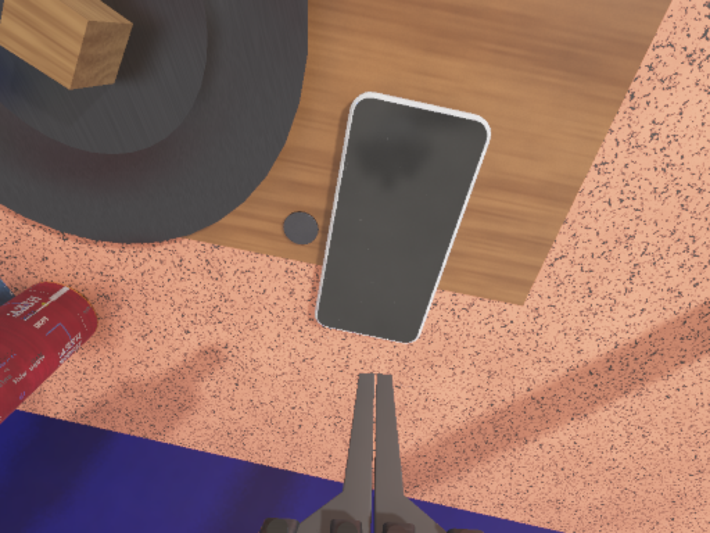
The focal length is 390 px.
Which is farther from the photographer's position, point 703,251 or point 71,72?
point 703,251

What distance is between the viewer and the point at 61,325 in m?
0.261

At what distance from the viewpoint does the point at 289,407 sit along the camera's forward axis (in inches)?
12.87

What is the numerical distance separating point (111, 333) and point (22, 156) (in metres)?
0.140

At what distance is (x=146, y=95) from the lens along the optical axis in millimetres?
208

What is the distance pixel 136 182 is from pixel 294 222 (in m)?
0.094

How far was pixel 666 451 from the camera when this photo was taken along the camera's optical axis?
0.313 meters

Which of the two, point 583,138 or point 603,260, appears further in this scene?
point 603,260

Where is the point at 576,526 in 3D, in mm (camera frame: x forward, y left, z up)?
(374, -212, -249)

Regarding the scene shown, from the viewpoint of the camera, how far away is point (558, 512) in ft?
1.200

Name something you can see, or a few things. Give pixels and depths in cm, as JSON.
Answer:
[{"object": "plate", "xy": [156, 121], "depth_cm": 21.4}, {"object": "cube", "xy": [67, 39], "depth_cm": 16.8}, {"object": "phone", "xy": [395, 213], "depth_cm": 22.3}, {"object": "coin", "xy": [301, 228], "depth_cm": 24.1}]

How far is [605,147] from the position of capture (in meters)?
0.205

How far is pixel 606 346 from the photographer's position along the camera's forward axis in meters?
0.267

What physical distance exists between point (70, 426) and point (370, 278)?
0.529m

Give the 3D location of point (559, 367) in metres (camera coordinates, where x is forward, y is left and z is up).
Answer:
(0.280, -0.147, -0.072)

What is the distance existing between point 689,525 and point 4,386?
21.62 inches

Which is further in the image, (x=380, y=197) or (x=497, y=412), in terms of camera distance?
(x=497, y=412)

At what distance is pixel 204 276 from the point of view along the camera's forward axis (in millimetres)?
269
